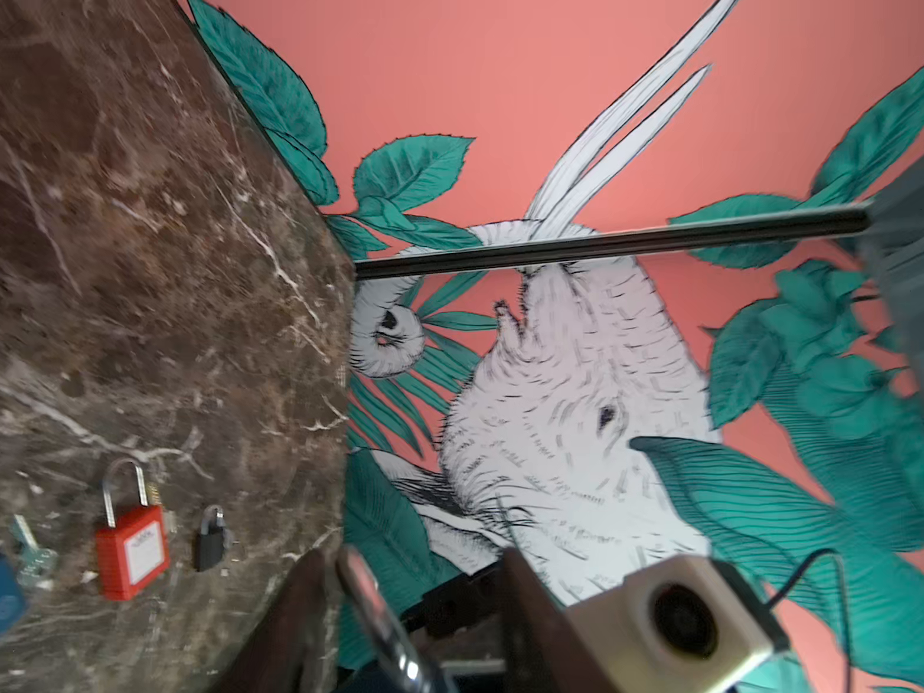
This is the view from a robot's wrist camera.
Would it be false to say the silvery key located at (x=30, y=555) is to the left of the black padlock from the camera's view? No
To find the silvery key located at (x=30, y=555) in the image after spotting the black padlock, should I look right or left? Left
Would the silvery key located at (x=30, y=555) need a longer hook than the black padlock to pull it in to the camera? No
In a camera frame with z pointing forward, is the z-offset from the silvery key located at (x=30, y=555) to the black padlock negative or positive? Positive
